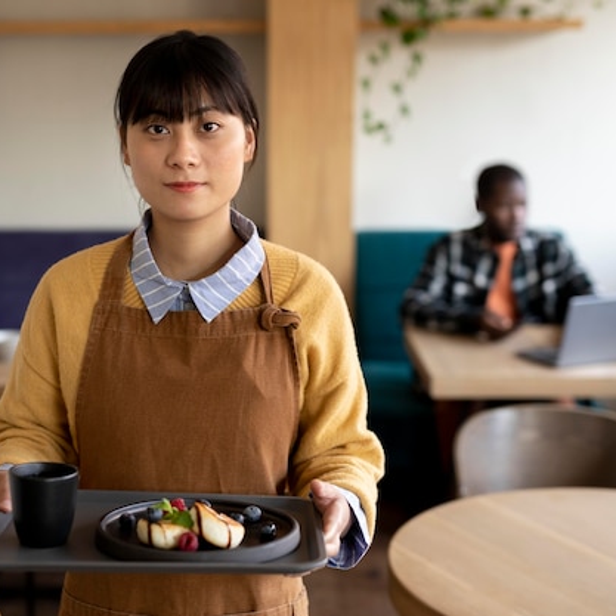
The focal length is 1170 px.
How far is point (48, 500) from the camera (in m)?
1.252
